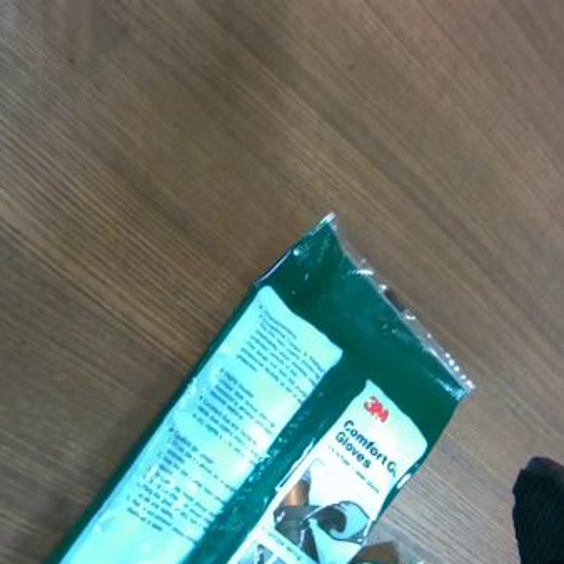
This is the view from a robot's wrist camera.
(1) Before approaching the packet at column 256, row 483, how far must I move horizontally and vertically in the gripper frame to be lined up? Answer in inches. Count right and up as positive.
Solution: 0.4, -4.4
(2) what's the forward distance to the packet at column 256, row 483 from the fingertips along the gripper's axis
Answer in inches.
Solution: 4.5
